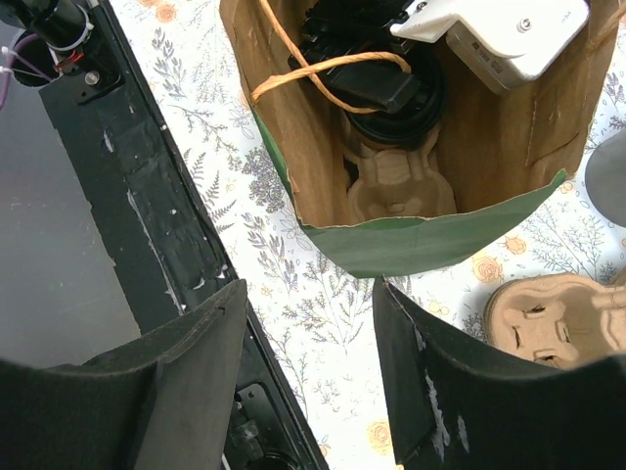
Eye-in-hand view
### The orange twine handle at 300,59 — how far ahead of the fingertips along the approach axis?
5.2 in.

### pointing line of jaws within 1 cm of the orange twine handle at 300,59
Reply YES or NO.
NO.

